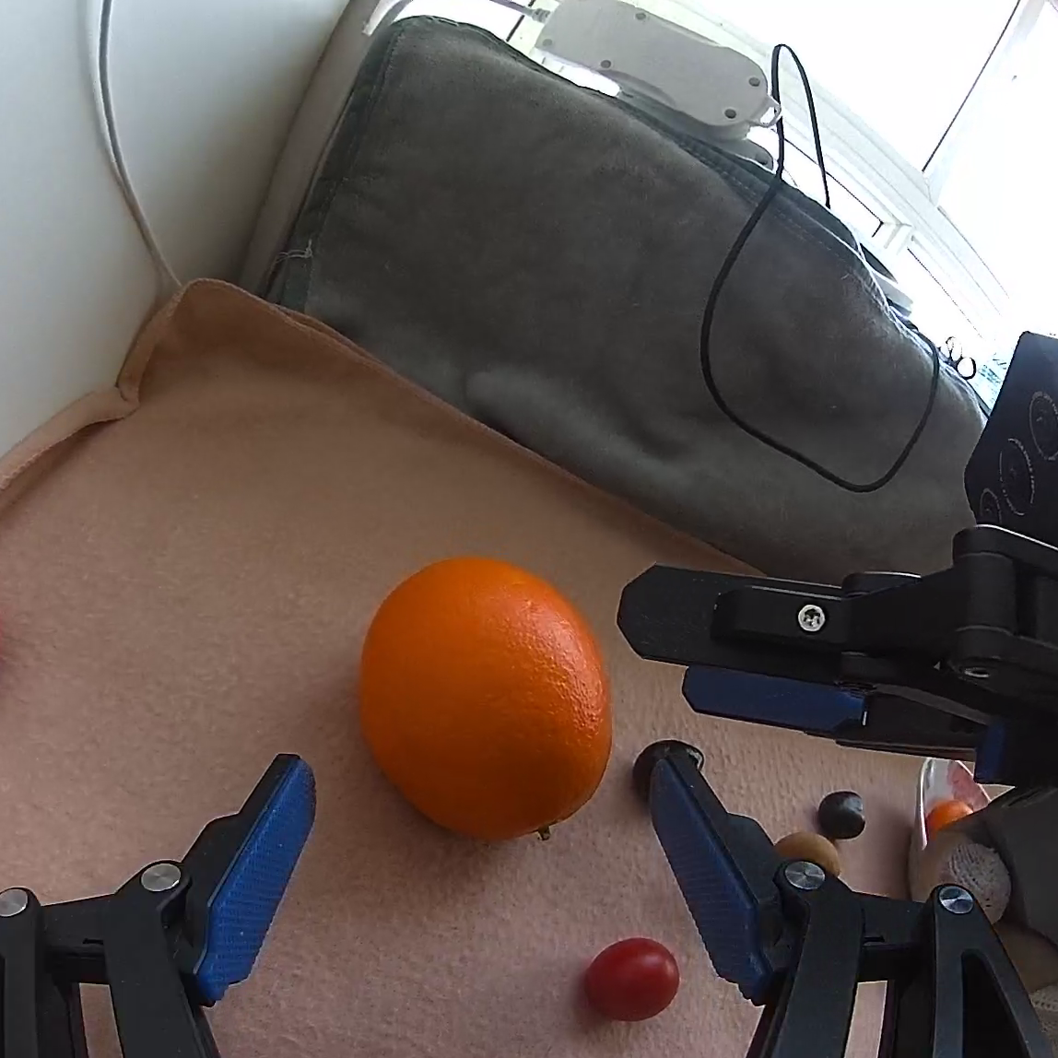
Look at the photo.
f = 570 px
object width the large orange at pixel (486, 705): 6.0 centimetres
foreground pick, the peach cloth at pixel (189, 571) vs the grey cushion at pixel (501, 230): the peach cloth
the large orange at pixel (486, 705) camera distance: 12.0 centimetres
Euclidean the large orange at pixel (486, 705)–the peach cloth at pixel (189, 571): 10.5 centimetres
